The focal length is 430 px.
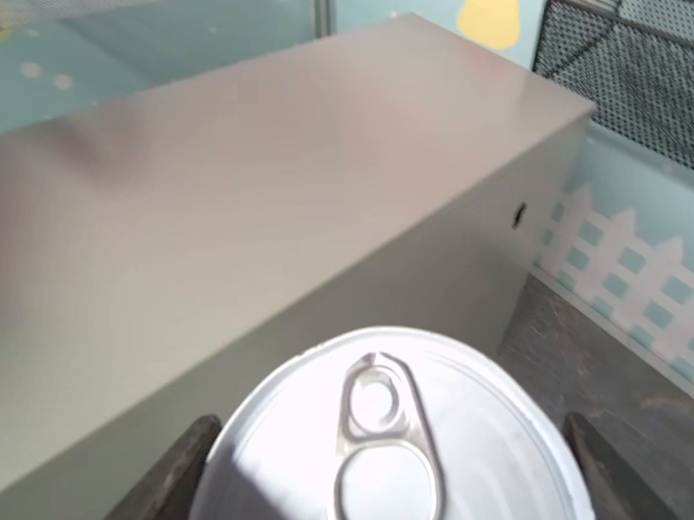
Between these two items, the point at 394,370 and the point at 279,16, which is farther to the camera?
the point at 279,16

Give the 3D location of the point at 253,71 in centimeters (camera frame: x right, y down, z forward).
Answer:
(-7.2, -14.0, 33.0)

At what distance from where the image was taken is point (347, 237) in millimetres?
222

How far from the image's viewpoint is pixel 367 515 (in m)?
0.084

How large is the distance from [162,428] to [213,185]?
11.7 cm

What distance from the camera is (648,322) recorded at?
1.864 ft

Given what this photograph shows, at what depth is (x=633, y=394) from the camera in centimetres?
52.9

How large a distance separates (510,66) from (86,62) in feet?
1.990

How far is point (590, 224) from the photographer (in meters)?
0.571

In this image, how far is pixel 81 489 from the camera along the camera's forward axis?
7.19 inches

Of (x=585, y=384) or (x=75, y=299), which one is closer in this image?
(x=75, y=299)

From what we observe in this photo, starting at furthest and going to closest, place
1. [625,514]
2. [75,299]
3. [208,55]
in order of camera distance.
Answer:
[208,55] → [75,299] → [625,514]

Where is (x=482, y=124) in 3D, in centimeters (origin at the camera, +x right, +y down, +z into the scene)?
(9.5, -8.9, 28.2)

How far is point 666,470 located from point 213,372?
1.741 ft

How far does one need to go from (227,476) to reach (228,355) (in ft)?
0.345

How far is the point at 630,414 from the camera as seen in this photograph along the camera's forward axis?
1.691ft

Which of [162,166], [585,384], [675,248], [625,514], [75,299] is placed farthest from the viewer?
[585,384]

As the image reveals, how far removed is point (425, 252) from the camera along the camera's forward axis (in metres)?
0.254

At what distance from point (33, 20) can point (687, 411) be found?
849 mm

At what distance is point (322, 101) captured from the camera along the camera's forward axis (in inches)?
11.88

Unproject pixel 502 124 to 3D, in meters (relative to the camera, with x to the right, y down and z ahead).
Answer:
(0.108, -0.089, 0.280)

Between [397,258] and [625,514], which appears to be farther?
[397,258]

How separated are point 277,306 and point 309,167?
0.305ft
